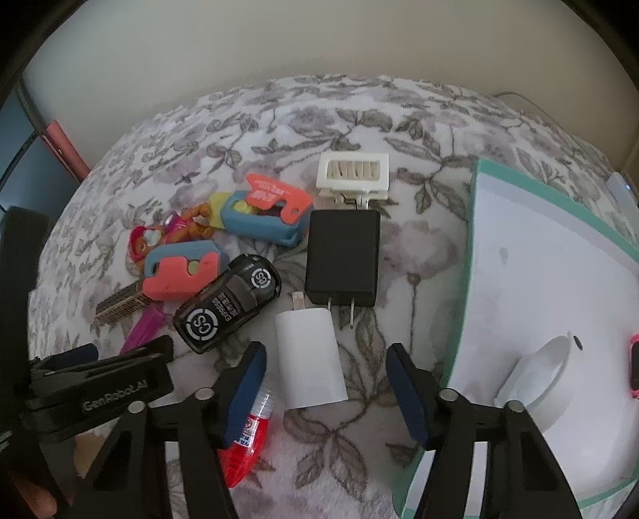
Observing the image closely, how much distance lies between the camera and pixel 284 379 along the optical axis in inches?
3.74

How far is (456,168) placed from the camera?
181 millimetres

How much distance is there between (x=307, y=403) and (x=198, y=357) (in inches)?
3.82

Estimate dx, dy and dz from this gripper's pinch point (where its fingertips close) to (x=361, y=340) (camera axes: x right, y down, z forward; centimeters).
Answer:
(2.0, -0.3, 0.7)

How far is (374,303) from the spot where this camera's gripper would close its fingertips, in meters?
0.037

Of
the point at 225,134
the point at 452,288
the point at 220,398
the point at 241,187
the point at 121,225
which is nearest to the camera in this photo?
the point at 220,398

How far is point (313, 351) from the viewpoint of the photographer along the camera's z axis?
0.096 meters

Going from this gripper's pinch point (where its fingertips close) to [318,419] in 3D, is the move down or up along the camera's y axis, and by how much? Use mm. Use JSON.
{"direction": "down", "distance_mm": 40}

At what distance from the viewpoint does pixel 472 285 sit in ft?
0.441

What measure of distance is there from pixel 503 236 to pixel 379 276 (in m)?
0.102

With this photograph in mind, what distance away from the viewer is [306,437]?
0.382ft

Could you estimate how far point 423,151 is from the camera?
0.194 metres

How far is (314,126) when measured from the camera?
0.764ft

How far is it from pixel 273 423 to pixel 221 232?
14.8 centimetres

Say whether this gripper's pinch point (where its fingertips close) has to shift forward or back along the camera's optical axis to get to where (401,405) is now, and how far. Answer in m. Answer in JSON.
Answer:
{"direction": "back", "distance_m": 0.041}

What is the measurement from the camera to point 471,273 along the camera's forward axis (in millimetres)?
109

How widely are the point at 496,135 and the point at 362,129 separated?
0.165 meters

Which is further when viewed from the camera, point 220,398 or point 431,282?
point 431,282

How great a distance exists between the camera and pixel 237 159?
0.231 m

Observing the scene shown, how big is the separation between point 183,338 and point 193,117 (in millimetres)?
442

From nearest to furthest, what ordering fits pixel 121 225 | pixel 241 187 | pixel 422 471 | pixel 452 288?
pixel 422 471 < pixel 452 288 < pixel 241 187 < pixel 121 225

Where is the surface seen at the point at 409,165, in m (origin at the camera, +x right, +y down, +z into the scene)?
(0.074, -0.100, 0.188)

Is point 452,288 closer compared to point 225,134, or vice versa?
point 452,288

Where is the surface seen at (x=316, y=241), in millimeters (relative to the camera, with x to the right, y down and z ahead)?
(-4, -22, 135)

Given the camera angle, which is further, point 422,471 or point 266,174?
point 266,174

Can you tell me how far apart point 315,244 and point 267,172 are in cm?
12.2

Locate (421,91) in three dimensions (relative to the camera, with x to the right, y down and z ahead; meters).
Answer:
(0.140, -0.275, 0.255)
